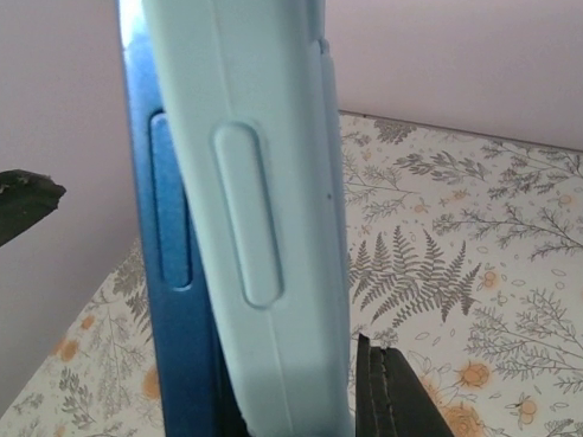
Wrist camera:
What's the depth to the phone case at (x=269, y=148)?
1.6 in.
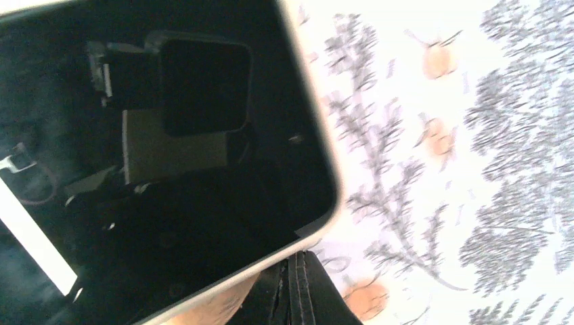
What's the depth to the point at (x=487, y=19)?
3.9 in.
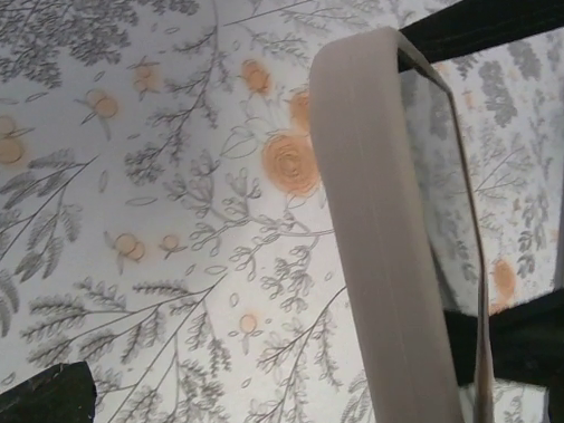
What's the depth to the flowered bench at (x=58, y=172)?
8.4 in.
